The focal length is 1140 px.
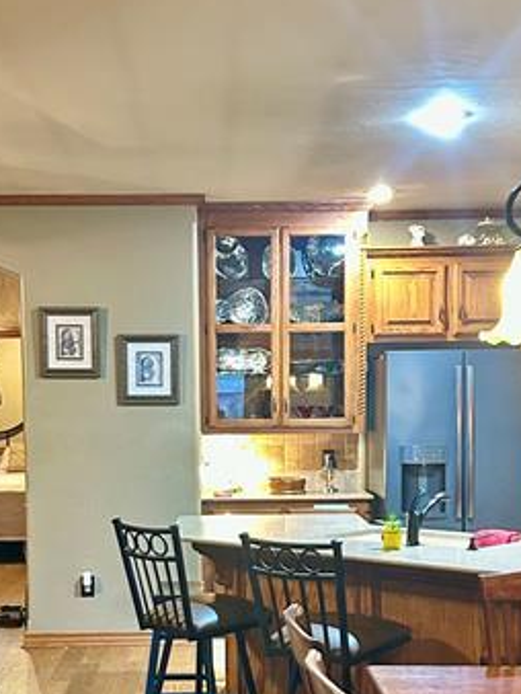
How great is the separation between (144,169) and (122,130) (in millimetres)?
836

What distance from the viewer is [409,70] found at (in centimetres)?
409

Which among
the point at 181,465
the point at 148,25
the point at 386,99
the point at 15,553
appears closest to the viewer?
the point at 148,25

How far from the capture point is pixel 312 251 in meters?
6.79

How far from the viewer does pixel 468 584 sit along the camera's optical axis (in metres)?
3.89

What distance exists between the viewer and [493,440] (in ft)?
23.4

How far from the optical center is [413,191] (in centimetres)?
646

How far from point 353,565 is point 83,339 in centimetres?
272

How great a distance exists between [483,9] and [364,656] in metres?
2.05

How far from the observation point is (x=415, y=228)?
6878mm

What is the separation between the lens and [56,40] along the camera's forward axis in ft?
12.0

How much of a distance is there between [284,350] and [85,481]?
4.54ft

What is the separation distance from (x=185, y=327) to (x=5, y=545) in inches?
175

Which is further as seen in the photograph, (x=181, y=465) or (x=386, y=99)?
(x=181, y=465)

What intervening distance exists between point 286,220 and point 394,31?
3.10m

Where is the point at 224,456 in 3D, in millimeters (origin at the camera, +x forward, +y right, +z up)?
(7067, -224, -685)

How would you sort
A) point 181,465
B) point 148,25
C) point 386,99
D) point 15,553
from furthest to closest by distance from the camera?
point 15,553
point 181,465
point 386,99
point 148,25

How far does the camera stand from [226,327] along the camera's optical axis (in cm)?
668

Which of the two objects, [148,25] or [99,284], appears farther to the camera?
[99,284]

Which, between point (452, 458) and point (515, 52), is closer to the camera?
point (515, 52)

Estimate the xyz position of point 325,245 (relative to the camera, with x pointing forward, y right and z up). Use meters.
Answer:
(6.79, 0.37, 0.58)

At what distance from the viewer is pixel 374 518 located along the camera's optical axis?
6895 mm

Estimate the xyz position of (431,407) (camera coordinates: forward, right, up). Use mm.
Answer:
(6969, 1037, -374)
